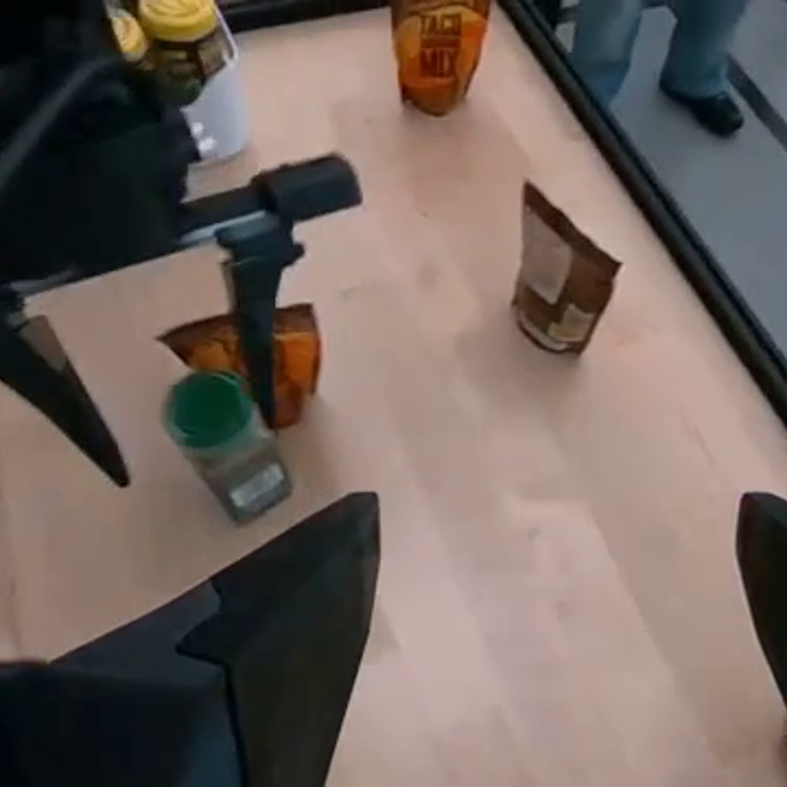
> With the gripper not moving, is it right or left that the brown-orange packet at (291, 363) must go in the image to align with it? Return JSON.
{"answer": "right"}
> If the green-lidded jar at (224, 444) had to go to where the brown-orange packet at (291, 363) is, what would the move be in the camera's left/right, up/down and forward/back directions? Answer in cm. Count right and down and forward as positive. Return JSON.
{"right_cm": 1.0, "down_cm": -4.3, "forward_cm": 8.3}
